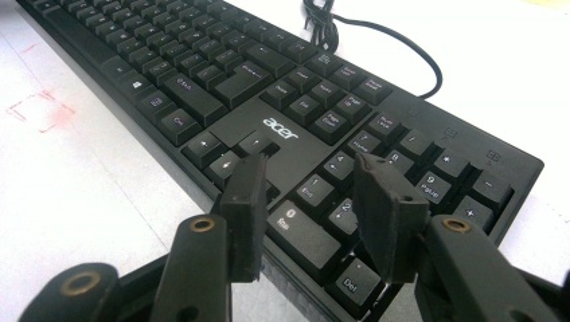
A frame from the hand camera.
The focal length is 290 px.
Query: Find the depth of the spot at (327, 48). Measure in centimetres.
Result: About 21.9 centimetres
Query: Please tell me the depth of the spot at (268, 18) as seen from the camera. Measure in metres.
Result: About 0.275 metres
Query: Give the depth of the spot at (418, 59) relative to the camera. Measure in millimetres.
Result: About 235 millimetres
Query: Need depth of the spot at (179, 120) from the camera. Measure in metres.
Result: About 0.163 metres
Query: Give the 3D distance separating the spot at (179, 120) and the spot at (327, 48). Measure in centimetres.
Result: About 12.3 centimetres
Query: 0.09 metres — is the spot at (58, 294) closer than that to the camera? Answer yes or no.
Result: Yes
